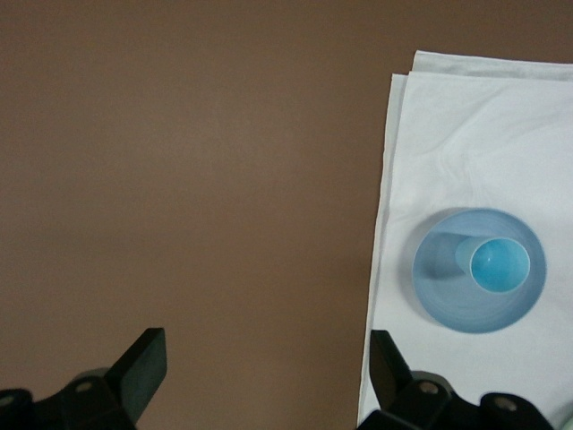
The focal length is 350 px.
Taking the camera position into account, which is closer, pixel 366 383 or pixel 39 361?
pixel 366 383

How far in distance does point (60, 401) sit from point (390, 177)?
1.682 ft

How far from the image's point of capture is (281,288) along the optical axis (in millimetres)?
579

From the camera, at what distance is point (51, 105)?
0.58 meters

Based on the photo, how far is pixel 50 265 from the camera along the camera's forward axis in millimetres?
607

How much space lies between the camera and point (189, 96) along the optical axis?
556 mm

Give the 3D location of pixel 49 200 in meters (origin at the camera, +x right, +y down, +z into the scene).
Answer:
(-0.414, -0.032, 0.595)

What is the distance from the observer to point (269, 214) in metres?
0.57

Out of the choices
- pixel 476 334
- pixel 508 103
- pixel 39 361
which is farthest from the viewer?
pixel 39 361

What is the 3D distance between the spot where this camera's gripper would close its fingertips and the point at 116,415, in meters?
0.09

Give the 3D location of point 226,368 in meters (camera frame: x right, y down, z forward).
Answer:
(-0.109, 0.261, 0.602)

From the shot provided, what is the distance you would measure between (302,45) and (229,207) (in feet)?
0.91

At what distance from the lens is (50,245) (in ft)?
1.98

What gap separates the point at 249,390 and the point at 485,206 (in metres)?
0.50

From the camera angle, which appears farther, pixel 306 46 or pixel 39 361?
pixel 39 361

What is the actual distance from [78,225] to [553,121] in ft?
2.56

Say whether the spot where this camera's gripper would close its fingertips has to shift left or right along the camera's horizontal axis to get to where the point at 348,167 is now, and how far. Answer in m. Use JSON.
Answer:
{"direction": "right", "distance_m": 0.104}

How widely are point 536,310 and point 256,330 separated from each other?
45.5cm

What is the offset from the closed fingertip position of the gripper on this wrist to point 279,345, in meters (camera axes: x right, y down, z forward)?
(-0.006, 0.153, 0.426)

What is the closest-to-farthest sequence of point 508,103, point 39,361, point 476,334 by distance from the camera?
1. point 508,103
2. point 476,334
3. point 39,361

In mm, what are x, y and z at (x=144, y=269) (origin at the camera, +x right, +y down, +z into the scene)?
(-249, 87, 595)

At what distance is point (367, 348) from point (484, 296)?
20.4cm

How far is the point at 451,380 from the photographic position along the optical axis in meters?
0.57

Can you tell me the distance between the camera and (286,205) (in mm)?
563

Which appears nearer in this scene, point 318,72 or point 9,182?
point 318,72

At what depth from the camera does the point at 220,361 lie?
23.68 inches

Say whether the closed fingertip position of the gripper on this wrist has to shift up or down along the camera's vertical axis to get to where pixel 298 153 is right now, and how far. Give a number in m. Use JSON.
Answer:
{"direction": "up", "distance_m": 0.166}
